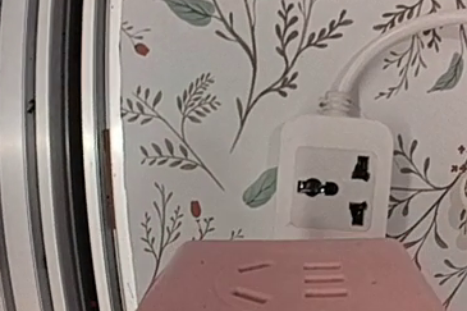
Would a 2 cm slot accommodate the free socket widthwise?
No.
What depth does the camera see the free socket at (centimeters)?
18.3
